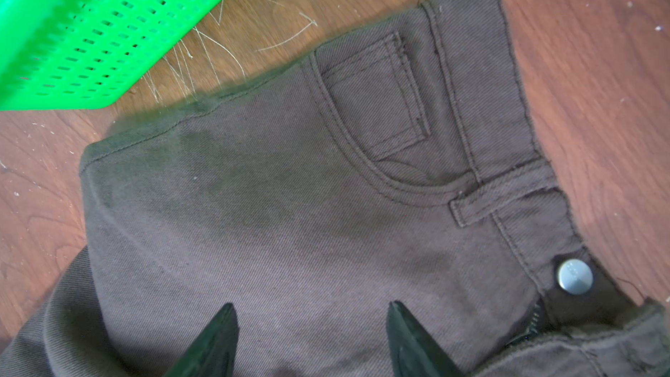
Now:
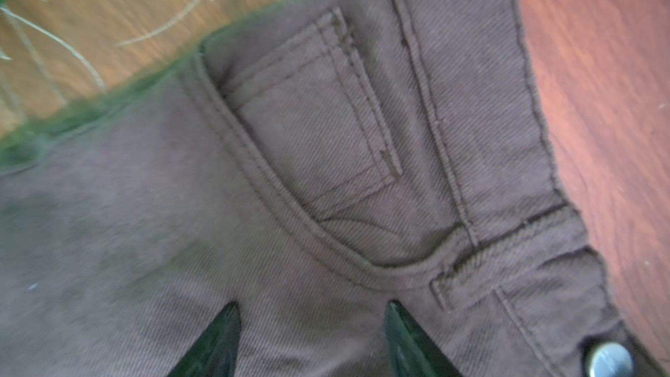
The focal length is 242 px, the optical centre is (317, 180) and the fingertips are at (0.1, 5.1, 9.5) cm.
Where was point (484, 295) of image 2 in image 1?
[485, 215]
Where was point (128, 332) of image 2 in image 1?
[245, 212]
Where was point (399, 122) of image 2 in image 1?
[430, 100]
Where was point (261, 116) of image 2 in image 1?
[343, 92]
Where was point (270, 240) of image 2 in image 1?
[339, 169]
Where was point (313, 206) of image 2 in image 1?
[370, 152]
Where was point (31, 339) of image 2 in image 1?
[189, 207]
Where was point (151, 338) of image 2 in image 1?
[255, 220]
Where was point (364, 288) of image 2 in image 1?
[402, 204]
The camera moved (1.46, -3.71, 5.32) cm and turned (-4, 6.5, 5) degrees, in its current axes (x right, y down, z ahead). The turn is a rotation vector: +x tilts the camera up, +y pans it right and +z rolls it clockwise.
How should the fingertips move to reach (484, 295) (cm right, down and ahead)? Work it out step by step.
In image 1: (485, 215)
Lens distortion: small
Corrected for the turn = (485, 215) rotated by (4, -6.5, -5) degrees = (448, 184)
Parallax in y = 184 - 295 = -111 px
Pixels from centre = 184 - 180 = 4 px
Depth = (focal length × move down - pixels from centre × move ahead) / parallax = (242 × (-3.71) - 4 × 5.32) / (-111) = (-897.82 - 21.28) / (-111) = -919.1 / (-111) = 8.3 cm
Right of the camera ≈ 5.7 cm
Down from the camera ≈ 3.7 cm
Offset = (right, down, depth) - fingertips = (5.7, 3.7, 8.3) - (0.1, 5.1, 9.5) = (5.6, -1.4, -1.2) cm
Between the fingers? no
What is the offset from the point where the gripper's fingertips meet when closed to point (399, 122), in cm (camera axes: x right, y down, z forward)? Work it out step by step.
In image 1: (430, 100)
Lens distortion: small, but non-square pixels can throw off triangulation
Estimated depth ≈ 8.5 cm
Right of the camera = (x - centre x) × depth / focal length = (399 - 317) × 8.5 / 242 = 2.9 cm
Down from the camera = (y - centre y) × depth / focal length = (122 - 180) × 8.5 / 242 = -2.0 cm
Offset = (right, down, depth) - fingertips = (2.9, -2.0, 8.5) - (0.1, 5.1, 9.5) = (2.8, -7.1, -1.0) cm
Between the fingers? no
